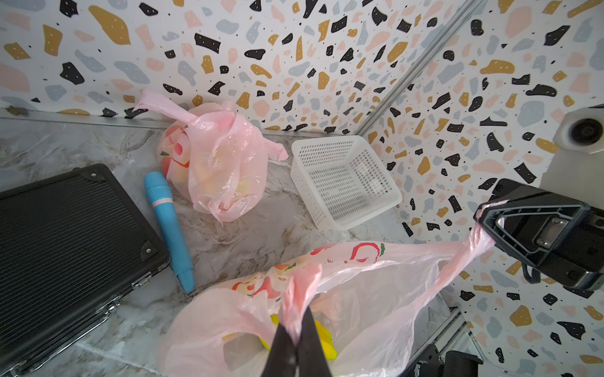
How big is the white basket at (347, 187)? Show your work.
Real span ≈ 26.9 cm
Opposite edges: (322, 137), (364, 221)
Span in pixels = √((364 − 322)² + (221 − 137)²) = 94 px
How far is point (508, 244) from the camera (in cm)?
19.5
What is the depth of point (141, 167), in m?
0.46
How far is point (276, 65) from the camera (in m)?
0.55
